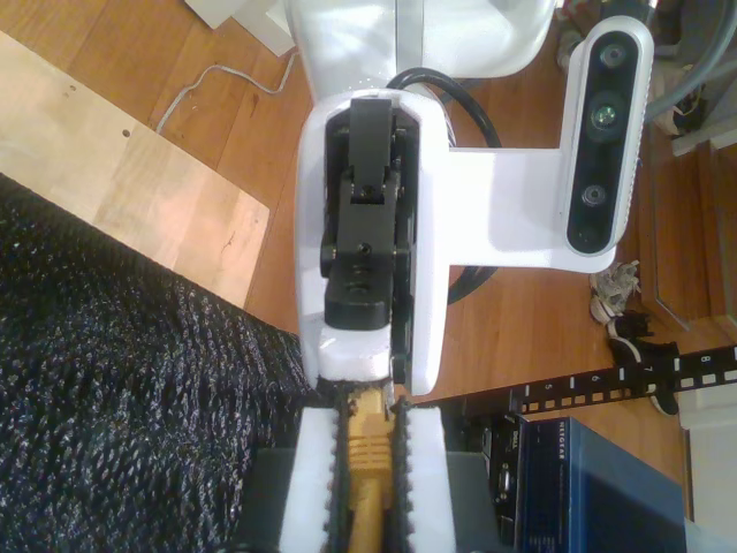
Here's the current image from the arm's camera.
Q1. Say the depth of point (622, 386). (in metres) Number only.
A1. 0.57

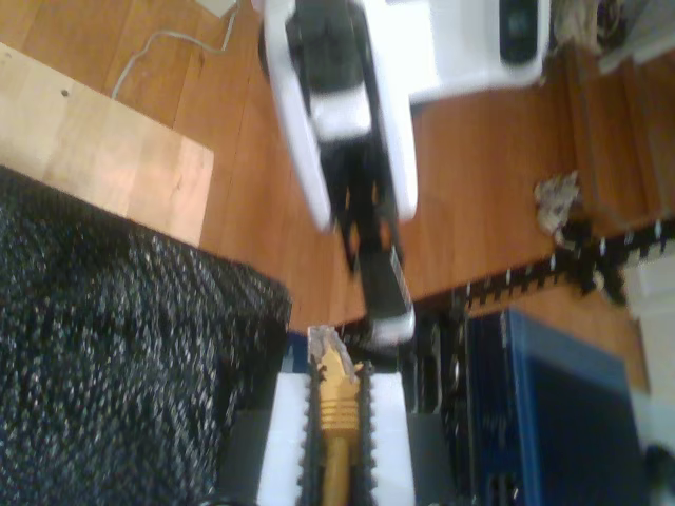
Q2. Say the depth of point (199, 177). (in metres) Number only.
A2. 0.77

